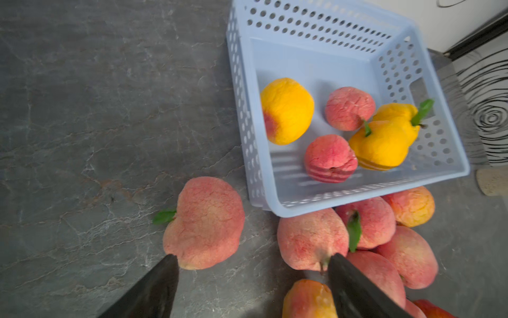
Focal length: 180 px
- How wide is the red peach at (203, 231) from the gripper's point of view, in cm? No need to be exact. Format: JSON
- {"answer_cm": 6}
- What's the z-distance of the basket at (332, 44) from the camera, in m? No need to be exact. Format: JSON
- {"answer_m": 0.32}
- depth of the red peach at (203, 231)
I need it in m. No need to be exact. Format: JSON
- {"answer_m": 0.14}
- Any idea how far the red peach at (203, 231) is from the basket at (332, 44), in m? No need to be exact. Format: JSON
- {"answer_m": 0.35}
